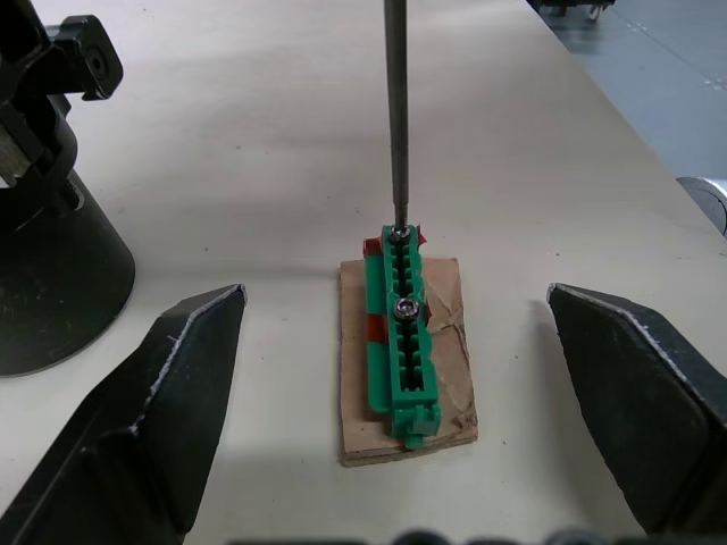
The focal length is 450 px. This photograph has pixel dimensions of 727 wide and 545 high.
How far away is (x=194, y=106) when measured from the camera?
17.8 centimetres

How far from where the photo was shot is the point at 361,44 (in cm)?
20.5

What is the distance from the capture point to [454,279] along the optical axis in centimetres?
11.1

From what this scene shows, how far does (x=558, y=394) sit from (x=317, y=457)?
0.052 meters

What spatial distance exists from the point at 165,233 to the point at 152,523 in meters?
0.087

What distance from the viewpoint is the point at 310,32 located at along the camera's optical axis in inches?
8.57

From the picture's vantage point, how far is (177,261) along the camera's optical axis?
0.405ft

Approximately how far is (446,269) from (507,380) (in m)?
0.030

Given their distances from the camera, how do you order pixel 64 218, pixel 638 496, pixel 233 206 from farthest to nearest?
pixel 233 206, pixel 64 218, pixel 638 496

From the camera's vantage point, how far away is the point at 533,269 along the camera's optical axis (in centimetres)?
11.5

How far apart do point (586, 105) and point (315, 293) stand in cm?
12.6

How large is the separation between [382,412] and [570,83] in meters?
0.154

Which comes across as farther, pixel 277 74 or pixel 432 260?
pixel 277 74

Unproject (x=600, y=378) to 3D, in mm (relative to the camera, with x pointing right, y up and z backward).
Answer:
(42, -19, -78)

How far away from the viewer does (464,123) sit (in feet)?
0.524

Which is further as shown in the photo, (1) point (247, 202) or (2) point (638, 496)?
(1) point (247, 202)

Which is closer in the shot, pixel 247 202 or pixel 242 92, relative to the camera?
pixel 247 202

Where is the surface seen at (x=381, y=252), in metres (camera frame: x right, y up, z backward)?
(0.005, 0.004, -0.106)

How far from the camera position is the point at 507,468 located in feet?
0.283

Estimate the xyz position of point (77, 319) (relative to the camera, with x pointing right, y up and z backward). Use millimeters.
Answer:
(-64, -12, -101)

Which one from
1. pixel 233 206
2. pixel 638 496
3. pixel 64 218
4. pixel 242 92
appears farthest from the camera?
pixel 242 92

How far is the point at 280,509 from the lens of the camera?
0.084 meters

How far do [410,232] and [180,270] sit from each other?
6.4cm
